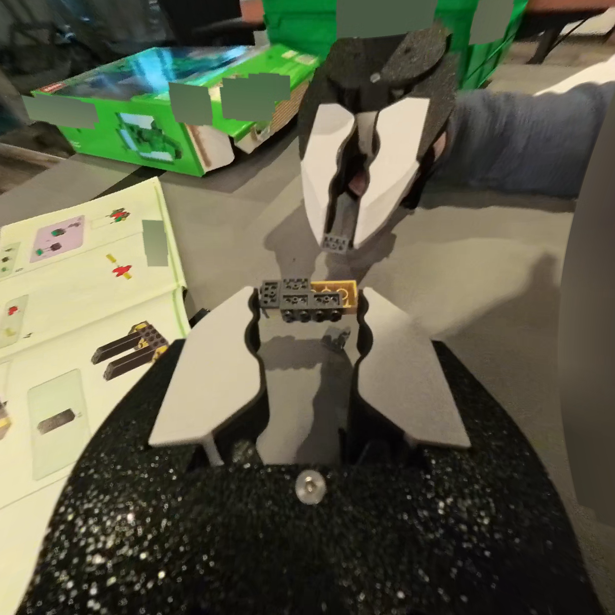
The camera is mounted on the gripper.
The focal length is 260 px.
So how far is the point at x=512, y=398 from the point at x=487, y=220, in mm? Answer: 162 millimetres
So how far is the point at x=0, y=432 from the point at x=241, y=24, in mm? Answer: 1033 millimetres
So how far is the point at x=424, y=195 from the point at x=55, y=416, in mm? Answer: 343 millimetres
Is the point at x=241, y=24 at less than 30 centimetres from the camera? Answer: no
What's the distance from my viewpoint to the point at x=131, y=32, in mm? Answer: 2495 millimetres
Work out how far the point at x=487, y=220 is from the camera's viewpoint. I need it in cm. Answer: 23.3 centimetres
